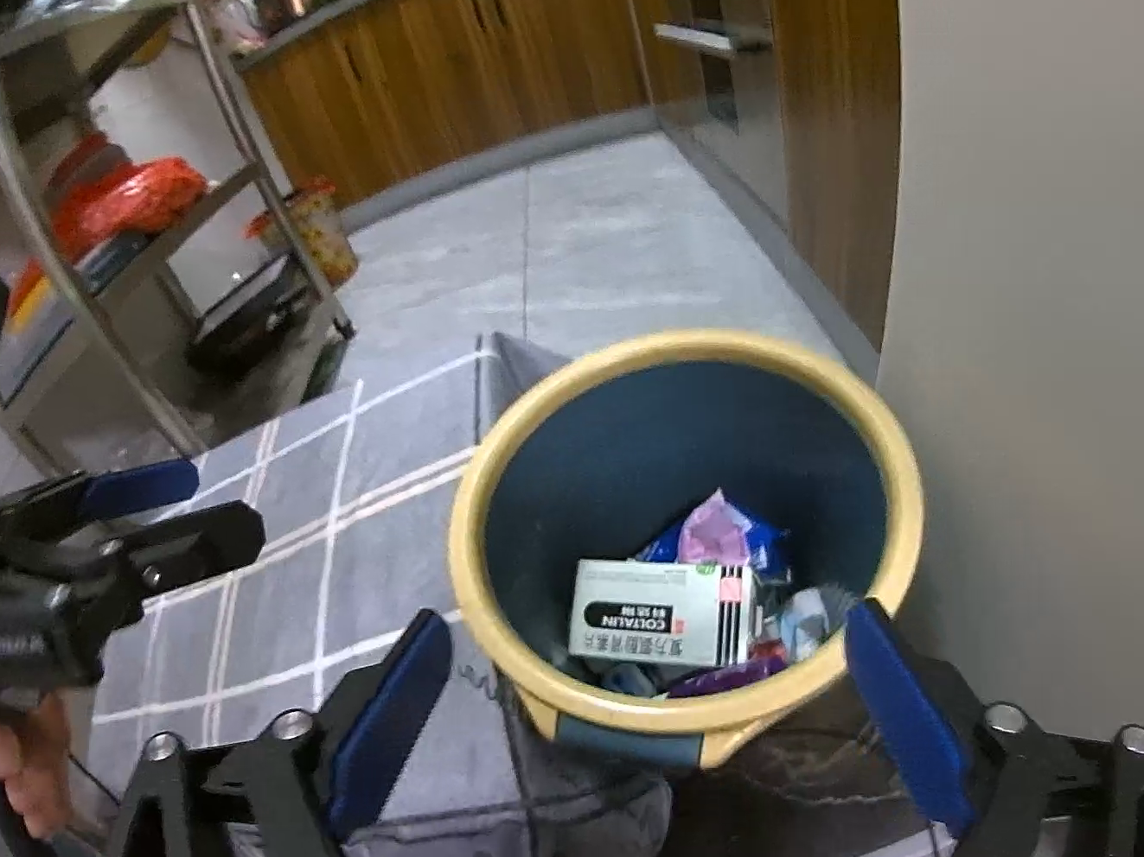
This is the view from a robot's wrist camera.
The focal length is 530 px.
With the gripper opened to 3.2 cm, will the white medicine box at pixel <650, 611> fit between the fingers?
no
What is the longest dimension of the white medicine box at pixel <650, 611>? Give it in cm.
13.5 cm
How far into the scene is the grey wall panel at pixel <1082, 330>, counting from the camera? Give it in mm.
139 mm
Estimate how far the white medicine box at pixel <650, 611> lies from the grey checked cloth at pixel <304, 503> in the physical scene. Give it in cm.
30.1 cm
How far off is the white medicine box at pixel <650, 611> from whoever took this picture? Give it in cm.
36.1 cm
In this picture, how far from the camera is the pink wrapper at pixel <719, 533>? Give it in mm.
374 mm
